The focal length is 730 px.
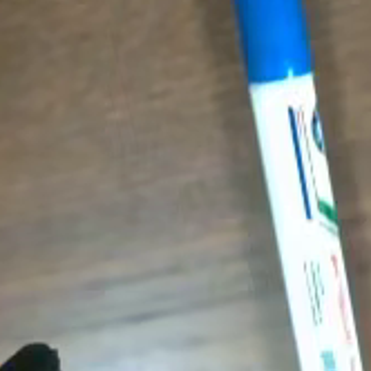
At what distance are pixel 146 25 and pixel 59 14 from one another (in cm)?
2.3

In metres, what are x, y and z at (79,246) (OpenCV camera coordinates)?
(-0.028, 0.016, 0.205)

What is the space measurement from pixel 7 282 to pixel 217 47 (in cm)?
9.2

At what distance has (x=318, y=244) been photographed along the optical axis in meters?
0.172

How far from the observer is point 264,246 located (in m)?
0.192

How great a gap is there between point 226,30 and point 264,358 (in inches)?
3.56

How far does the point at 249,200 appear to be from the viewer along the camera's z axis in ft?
0.618

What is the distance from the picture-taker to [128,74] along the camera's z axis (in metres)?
0.185

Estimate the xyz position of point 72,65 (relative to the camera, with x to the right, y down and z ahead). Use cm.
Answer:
(-2.9, -3.1, 18.8)

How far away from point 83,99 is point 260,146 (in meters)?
0.051

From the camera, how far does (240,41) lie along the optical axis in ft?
0.574

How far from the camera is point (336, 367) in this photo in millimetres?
181

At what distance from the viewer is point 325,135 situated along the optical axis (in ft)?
0.583

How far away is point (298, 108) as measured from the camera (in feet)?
0.531

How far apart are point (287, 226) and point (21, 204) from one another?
7.7 cm

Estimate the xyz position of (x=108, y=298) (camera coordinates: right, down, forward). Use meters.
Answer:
(-0.021, 0.031, 0.208)

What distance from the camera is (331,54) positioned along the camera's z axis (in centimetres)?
17.1

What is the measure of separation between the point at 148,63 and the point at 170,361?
8.4cm
